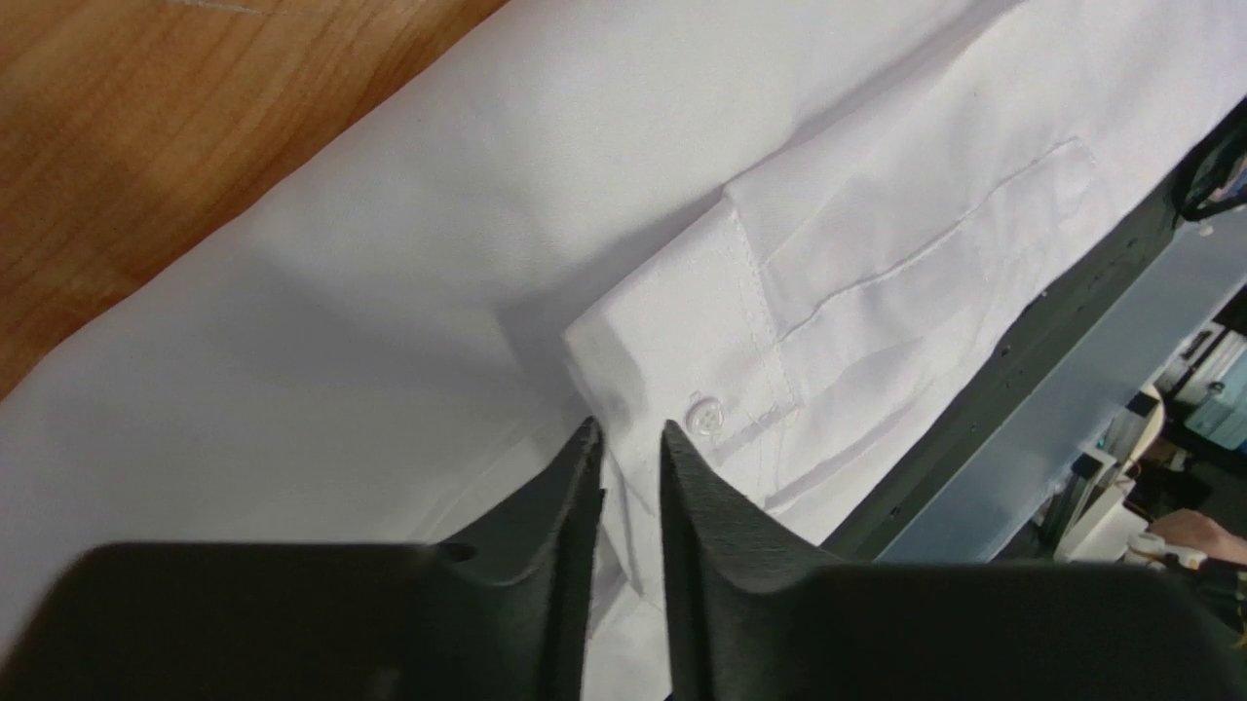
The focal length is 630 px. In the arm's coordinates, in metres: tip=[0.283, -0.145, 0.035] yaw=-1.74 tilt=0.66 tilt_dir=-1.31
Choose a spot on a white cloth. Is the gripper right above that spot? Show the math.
White cloth: at (729, 202)
Where the gripper would land: (595, 402)
Error right in the picture: about 0.045 m
Error up in the picture: about 0.040 m
Picture right, in the arm's axes = (cos(yaw), sin(yaw)) = (cos(-1.74), sin(-1.74)) = (-0.168, -0.986)
Picture up, in the arm's axes = (-sin(yaw), cos(yaw)) = (0.986, -0.168)
Move = error right * picture right + error up * picture up = 0.045 * (-0.168, -0.986) + 0.040 * (0.986, -0.168) = (0.032, -0.051) m
New position = tip + move = (0.283, -0.145) + (0.032, -0.051) = (0.315, -0.196) m
Length of the move = sqrt(0.032^2 + (-0.051)^2) = 0.060 m
Lined up (within 0.02 m)? 0.060 >= 0.02, so no
